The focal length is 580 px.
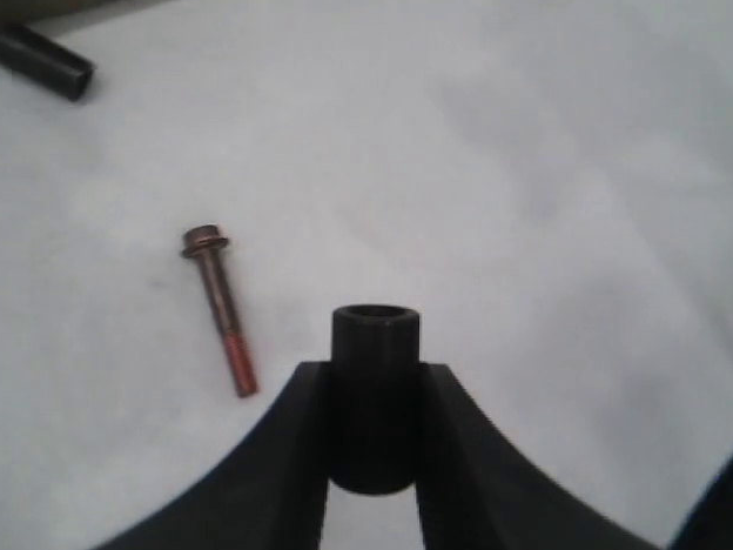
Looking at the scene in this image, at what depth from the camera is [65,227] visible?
224mm

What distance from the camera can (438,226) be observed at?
0.952 ft

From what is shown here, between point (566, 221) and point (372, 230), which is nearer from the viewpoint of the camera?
point (372, 230)

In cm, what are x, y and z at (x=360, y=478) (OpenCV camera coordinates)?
(-0.1, 3.5, 10.3)

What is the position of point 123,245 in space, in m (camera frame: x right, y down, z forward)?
(-0.096, -0.012, 0.231)

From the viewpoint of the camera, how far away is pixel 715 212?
1.225 ft

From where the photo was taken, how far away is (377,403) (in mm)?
101

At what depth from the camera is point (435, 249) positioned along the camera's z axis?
0.940 ft

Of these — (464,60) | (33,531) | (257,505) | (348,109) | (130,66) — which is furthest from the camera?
(464,60)

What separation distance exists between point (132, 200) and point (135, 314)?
0.047 meters

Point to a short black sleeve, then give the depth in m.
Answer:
[376,407], 0.101 m

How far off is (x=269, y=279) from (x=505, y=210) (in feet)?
0.443

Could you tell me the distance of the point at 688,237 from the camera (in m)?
0.359

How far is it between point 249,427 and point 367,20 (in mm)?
210

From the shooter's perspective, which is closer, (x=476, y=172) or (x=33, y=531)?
(x=33, y=531)

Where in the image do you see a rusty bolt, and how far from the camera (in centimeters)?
(221, 307), 22.8 centimeters

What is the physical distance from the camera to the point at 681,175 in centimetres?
36.9

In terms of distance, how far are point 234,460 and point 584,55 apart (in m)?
0.356

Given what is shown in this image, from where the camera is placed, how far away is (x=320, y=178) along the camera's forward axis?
27.1 centimetres
